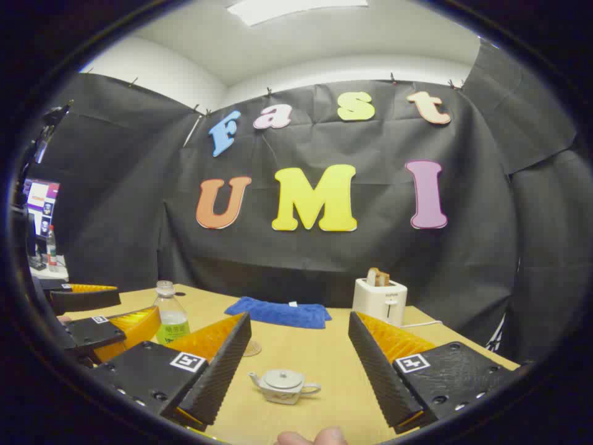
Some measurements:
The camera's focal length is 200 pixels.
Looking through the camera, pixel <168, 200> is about 40 in away.
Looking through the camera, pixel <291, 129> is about 37 in away.
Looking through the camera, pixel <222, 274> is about 33 in away.
